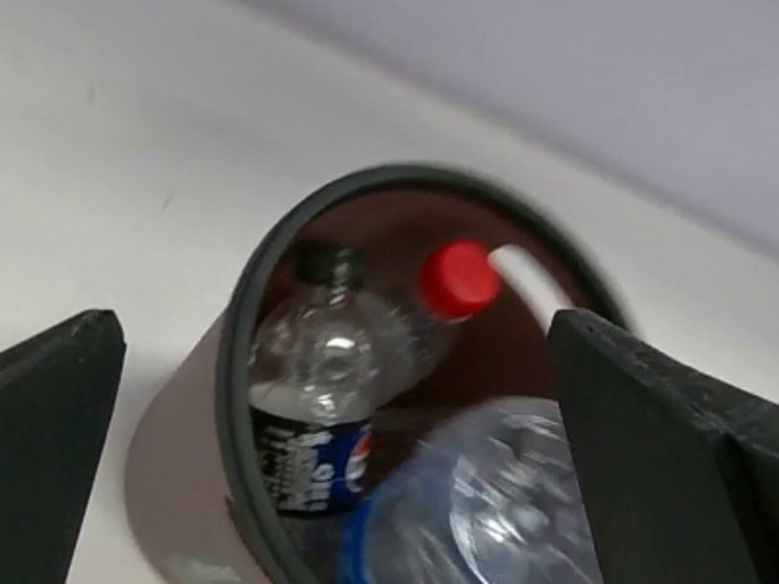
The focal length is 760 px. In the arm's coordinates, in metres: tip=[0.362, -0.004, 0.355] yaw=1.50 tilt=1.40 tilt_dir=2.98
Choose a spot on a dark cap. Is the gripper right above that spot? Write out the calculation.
Dark cap: at (324, 261)
Going straight down, the gripper lands at: (64, 532)
Gap right in the image ≈ 0.059 m
Gap up in the image ≈ 0.086 m
Image right, in the arm's axes = (cos(yaw), sin(yaw)) = (cos(1.50), sin(1.50)) = (0.071, 0.997)
Image up, in the arm's axes = (-sin(yaw), cos(yaw)) = (-0.997, 0.071)
Move = gap right × image right + gap up × image up = 0.059 × (0.071, 0.997) + 0.086 × (-0.997, 0.071) = (-0.082, 0.065) m
Goal = tip + move = (0.362, -0.004) + (-0.082, 0.065) = (0.280, 0.061) m
Distance to move = √((-0.082)² + 0.065²) = 0.105 m
Lined up (within 0.02 m)? 0.105 ≥ 0.02, so no
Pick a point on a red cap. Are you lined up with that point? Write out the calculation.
Red cap: at (458, 281)
Going straight down, the gripper lands at: (64, 532)
Gap right in the image ≈ 0.113 m
Gap up in the image ≈ 0.080 m
Image right, in the arm's axes = (cos(yaw), sin(yaw)) = (cos(1.50), sin(1.50)) = (0.071, 0.997)
Image up, in the arm's axes = (-sin(yaw), cos(yaw)) = (-0.997, 0.071)
Move = gap right × image right + gap up × image up = 0.113 × (0.071, 0.997) + 0.080 × (-0.997, 0.071) = (-0.072, 0.118) m
Goal = tip + move = (0.362, -0.004) + (-0.072, 0.118) = (0.290, 0.114) m
Distance to move = √((-0.072)² + 0.118²) = 0.138 m
Lined up (within 0.02 m)? 0.138 ≥ 0.02, so no
